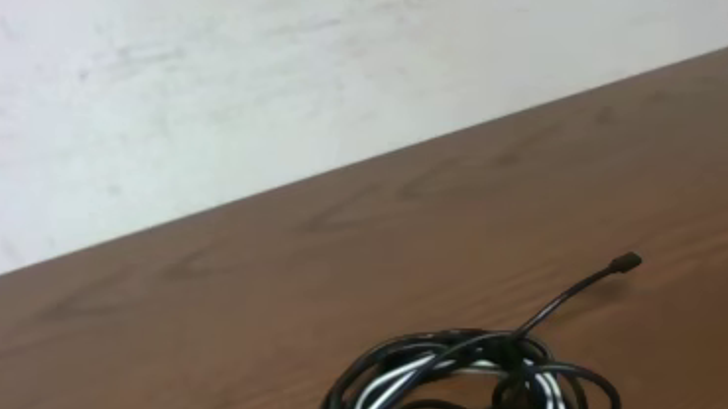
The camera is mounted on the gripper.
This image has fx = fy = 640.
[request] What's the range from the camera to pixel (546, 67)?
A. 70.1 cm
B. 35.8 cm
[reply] A
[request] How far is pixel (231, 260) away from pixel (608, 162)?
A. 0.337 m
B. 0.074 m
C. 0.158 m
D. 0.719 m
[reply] A
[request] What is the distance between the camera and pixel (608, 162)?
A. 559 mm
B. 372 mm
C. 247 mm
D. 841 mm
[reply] A
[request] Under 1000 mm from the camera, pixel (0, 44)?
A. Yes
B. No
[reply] A
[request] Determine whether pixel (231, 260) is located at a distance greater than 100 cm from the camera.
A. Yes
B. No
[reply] B
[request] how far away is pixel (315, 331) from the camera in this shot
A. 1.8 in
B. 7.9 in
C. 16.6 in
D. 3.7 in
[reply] C
